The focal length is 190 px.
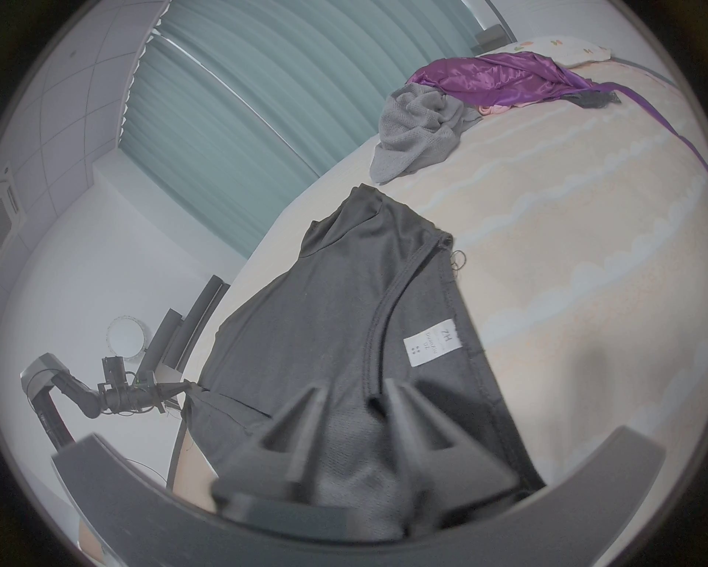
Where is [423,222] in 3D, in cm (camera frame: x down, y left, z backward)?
(-5.5, -6.3, -16.1)

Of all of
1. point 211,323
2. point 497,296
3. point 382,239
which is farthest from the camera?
point 211,323

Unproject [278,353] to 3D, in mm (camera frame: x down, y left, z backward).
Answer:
(80, 84, -203)

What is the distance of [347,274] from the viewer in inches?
8.11

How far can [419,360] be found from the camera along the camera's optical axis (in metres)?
0.10

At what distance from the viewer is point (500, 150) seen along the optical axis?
160 mm

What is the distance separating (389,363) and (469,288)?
2.80 inches

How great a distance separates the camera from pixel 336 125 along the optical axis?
113.8 cm

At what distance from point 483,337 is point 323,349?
0.406ft

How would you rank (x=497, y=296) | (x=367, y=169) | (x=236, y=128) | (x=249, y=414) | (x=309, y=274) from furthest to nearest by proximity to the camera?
(x=236, y=128) > (x=367, y=169) > (x=309, y=274) > (x=249, y=414) > (x=497, y=296)

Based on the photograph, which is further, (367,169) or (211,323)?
(211,323)

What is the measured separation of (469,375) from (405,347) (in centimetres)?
4.3

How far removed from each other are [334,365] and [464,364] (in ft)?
0.30

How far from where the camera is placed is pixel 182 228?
1.84m

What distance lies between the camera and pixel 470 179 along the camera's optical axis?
16.8 cm

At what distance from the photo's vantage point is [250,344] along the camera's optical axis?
0.27m

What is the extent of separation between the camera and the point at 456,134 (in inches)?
9.35

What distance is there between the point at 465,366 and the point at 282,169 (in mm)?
1829

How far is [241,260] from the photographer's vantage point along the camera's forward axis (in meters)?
2.41

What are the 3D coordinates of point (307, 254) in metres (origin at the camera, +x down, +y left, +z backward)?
(-0.051, 0.078, -0.321)

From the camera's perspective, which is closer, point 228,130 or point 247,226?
point 228,130

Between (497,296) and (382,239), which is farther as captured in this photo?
(382,239)

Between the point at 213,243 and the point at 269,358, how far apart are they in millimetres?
2657
